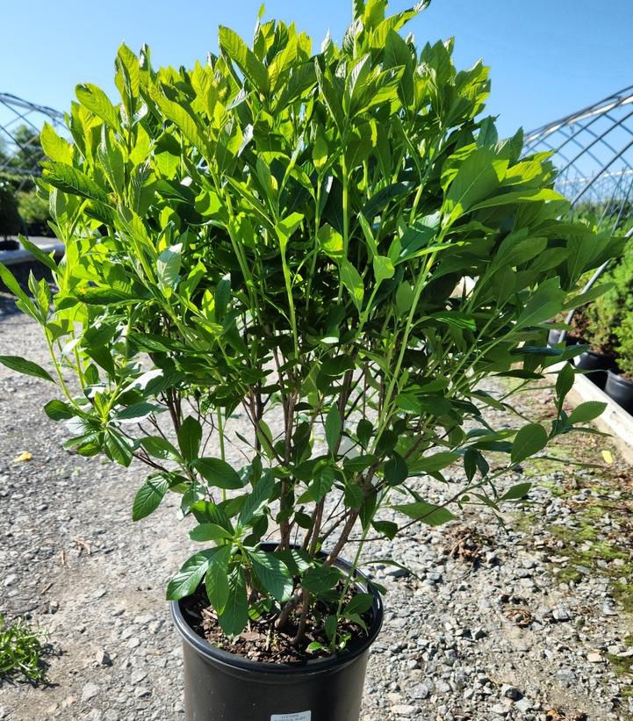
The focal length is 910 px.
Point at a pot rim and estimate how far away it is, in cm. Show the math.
Position in the image: (287, 667)
Opposite edges: (189, 645), (382, 623)
Span in pixels = sqrt((382 - 189)^2 + (645 - 623)^2) = 194 px
True span: about 28.2 cm
Depth = focal length * true span / span in pixels = 910 * 28.2 / 194 = 132.3 cm
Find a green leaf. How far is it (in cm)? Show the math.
Position in the image: (518, 198)
Opposite edges: (471, 207), (559, 193)
Span in pixels = sqrt((559 - 471)^2 + (207 - 193)^2) = 89 px
True span: about 10.2 cm
Depth = focal length * true span / span in pixels = 910 * 10.2 / 89 = 104.3 cm
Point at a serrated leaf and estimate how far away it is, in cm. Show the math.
Position in the image: (73, 181)
Opposite edges: (42, 165), (109, 201)
Span in pixels = sqrt((109 - 42)^2 + (201 - 165)^2) = 76 px
True span: about 8.8 cm
Depth = focal length * true span / span in pixels = 910 * 8.8 / 76 = 105.4 cm
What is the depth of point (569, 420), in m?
1.26
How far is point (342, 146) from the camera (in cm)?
107.6
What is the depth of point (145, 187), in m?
1.09
